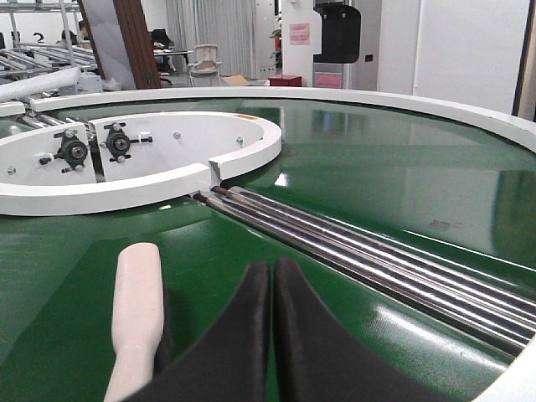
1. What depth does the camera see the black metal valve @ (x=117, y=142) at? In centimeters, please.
109.3 cm
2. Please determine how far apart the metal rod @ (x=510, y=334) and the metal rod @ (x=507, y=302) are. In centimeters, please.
4.6 cm
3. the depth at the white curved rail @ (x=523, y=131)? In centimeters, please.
85.7 cm
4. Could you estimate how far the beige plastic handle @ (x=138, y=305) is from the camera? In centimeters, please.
31.4 cm
